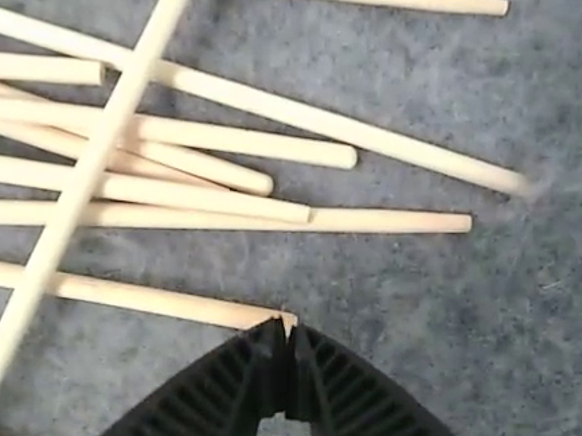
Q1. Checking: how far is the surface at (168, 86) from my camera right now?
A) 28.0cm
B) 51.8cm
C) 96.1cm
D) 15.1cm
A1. D)

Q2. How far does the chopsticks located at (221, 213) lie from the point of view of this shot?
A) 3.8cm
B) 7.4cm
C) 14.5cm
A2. C)

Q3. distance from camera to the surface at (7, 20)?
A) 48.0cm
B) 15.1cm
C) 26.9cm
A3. B)

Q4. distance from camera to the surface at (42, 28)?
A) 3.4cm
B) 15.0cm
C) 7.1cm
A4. B)

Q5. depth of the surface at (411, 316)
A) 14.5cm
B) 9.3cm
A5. A)

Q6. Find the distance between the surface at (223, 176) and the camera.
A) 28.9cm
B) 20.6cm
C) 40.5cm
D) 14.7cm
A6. D)

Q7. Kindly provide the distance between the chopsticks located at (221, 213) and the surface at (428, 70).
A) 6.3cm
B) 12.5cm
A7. A)

